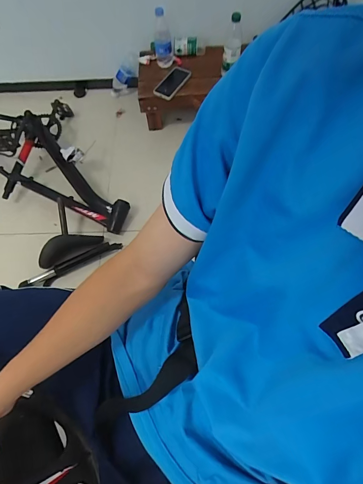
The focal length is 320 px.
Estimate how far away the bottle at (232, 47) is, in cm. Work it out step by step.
Edges: (236, 11), (227, 71)
Physical size ≈ 22.7 cm
Size in pixels = √((236 − 227)² + (71 − 11)²) = 61 px
Depth = focal length × physical size / size in pixels = 320 × 22.7 / 61 = 119.1 cm
